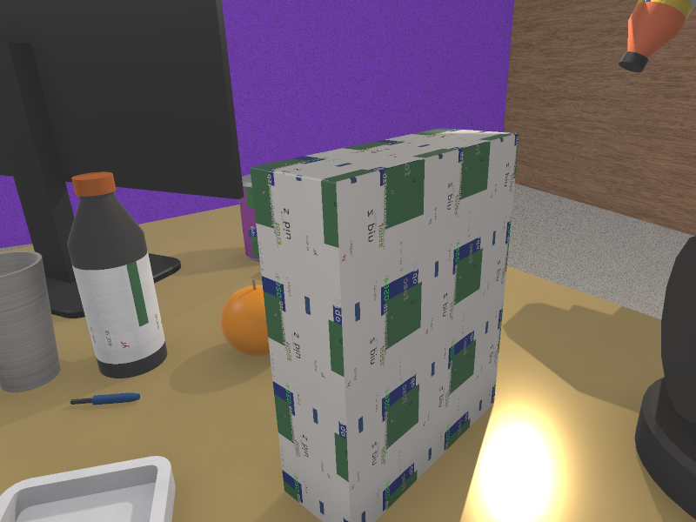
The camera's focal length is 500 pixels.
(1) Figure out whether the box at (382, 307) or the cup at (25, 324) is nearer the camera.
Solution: box
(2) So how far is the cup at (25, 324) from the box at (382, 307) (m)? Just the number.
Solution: 0.321
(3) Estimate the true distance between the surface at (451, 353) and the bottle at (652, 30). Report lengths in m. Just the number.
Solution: 0.533
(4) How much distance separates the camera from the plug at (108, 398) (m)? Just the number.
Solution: 0.399
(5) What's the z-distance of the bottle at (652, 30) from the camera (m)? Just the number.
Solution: 0.597
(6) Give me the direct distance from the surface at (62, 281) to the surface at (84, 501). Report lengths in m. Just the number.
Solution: 0.381
